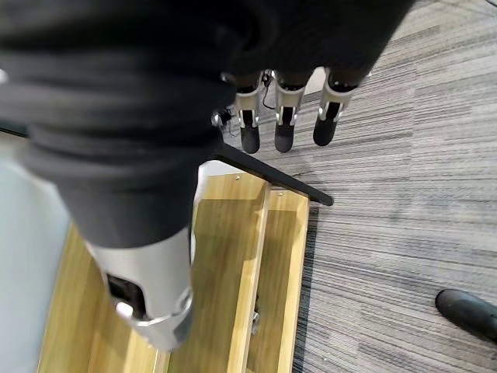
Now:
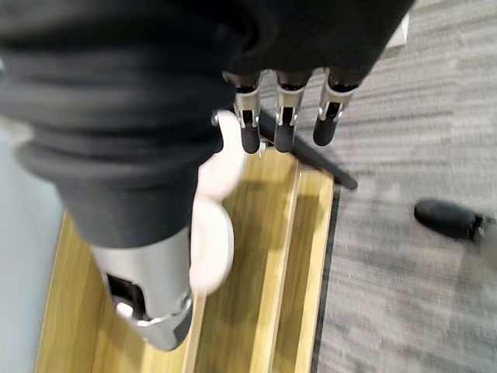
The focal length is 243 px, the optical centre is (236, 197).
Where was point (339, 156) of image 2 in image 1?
[317, 176]
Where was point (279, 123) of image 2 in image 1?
on the gripper
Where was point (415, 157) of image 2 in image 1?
[381, 174]
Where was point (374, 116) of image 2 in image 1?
[345, 139]
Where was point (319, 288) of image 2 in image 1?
[298, 296]
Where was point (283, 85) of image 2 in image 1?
on the gripper
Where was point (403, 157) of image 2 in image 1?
[371, 175]
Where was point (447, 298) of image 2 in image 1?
[415, 303]
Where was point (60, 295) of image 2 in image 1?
[63, 297]
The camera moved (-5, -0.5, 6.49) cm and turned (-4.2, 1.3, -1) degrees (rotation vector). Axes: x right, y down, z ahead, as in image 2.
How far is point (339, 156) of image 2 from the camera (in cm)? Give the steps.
Same point in image 1: (317, 176)
Lens distortion: small
Without the rotation = (317, 176) rotated by (4.2, -1.3, 1) degrees = (312, 160)
Disparity in x = 312 - 339 = -27 px
Pixels from centre = 312 - 236 = 76 px
Depth = (focal length · move right - pixels from centre · move ahead) / disparity = (243 · (-5) - 76 · 6.49) / (-27) = (-1215 - 493.24) / (-27) = -1708.24 / (-27) = 63.3 cm
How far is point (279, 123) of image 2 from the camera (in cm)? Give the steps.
Same point in image 1: it moves with the camera, so can't triangulate
Depth by eye ≈ 17.7 cm
